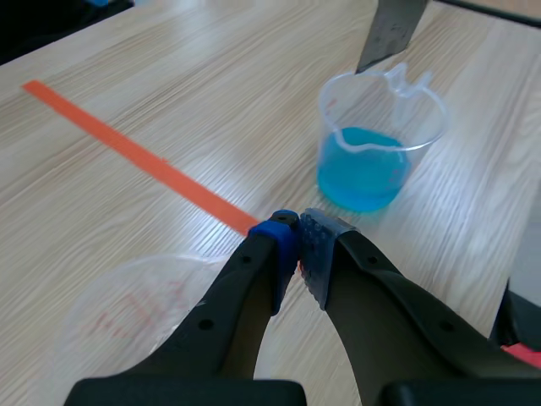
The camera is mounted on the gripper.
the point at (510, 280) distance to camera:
10.0 in
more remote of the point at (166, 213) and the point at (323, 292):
the point at (166, 213)
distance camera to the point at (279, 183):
12.1 in
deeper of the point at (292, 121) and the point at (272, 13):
the point at (272, 13)
